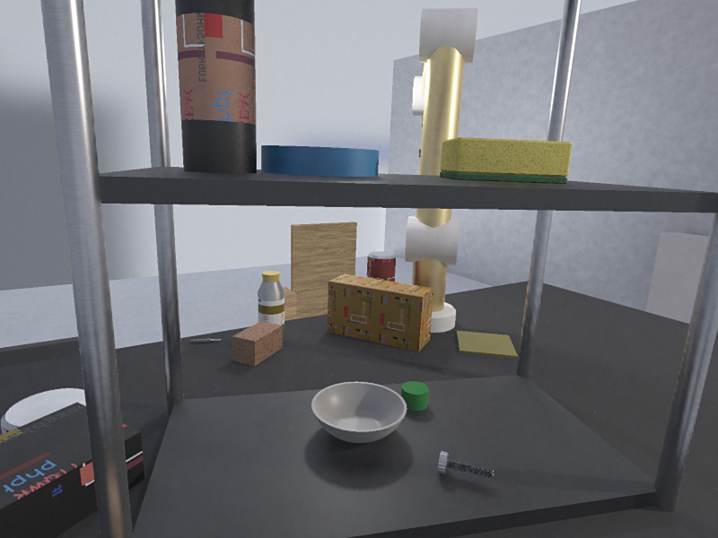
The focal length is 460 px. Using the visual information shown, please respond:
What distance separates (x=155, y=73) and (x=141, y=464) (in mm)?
377

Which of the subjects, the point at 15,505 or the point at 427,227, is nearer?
the point at 15,505

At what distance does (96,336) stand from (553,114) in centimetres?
54.0

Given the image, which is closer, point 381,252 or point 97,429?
point 97,429

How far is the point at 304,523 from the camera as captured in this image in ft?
1.206

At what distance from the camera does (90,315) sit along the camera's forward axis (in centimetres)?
26.6

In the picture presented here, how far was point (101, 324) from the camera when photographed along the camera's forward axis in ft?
0.887

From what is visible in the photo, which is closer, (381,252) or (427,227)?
(427,227)

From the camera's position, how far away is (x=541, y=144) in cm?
41.4

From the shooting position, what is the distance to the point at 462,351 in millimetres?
750

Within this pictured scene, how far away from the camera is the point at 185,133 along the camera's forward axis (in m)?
0.363

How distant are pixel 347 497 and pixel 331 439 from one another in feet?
0.279

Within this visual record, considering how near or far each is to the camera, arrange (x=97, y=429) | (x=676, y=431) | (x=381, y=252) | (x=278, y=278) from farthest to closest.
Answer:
(x=381, y=252)
(x=278, y=278)
(x=676, y=431)
(x=97, y=429)

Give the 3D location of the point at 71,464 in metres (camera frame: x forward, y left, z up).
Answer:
(0.372, 0.235, -0.159)

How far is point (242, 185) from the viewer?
276 mm

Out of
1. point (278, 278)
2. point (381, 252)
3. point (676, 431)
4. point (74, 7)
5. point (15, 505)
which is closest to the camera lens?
point (74, 7)

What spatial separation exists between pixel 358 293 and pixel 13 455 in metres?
0.500

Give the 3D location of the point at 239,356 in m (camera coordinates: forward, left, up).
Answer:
(0.680, 0.179, -0.131)

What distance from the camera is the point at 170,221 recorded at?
48.8 cm

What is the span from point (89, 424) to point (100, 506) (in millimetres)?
59

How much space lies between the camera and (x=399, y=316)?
2.452ft

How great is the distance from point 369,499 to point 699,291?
12.94 inches

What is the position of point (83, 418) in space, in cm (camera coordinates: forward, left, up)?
(43.6, 26.4, -14.3)
